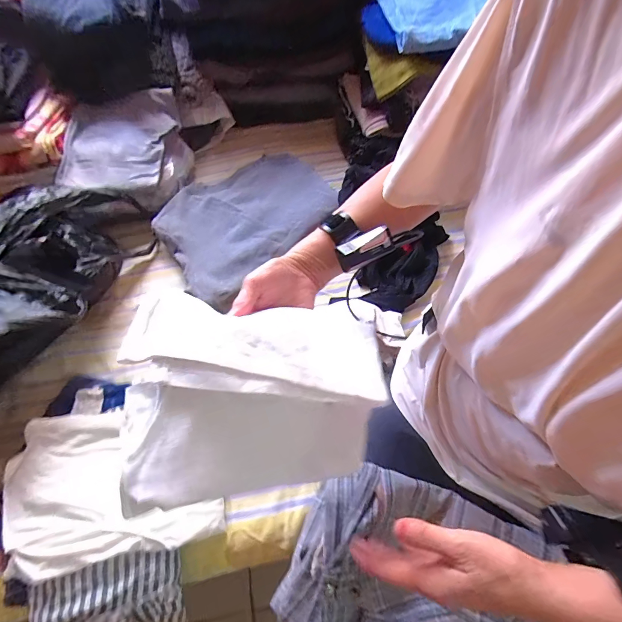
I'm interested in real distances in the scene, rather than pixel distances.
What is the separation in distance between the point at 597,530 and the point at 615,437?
4.30 inches

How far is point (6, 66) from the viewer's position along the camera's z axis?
0.744 m

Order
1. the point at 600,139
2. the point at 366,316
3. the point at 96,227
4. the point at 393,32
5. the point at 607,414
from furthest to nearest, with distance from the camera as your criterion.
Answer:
the point at 96,227
the point at 393,32
the point at 366,316
the point at 607,414
the point at 600,139

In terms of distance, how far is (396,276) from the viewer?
0.716 m

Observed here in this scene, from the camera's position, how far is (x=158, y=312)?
31.6 centimetres

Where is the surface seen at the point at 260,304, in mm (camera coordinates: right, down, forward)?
(-57, -7, 386)

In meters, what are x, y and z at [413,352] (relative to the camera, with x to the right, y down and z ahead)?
(0.158, 0.065, 0.520)

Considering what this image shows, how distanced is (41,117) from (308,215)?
60.1 centimetres

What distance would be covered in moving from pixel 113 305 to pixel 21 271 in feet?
0.629

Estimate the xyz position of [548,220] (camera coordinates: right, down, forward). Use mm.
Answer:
(168, -64, 236)

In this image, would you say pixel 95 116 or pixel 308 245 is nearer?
pixel 308 245

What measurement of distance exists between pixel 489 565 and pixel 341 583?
232 millimetres

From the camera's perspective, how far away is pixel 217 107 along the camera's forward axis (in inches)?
37.13

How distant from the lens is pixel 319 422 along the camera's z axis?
31.9cm

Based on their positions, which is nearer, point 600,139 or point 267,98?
point 600,139

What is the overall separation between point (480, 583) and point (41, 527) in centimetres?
55.8

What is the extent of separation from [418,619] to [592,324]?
1.312ft

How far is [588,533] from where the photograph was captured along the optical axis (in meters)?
0.297

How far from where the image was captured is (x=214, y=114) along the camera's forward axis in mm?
956

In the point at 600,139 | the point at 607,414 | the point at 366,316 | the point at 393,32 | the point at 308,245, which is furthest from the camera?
the point at 393,32

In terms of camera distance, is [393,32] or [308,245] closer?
[308,245]

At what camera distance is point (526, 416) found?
33.4cm

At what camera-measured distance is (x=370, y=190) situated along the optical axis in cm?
44.5
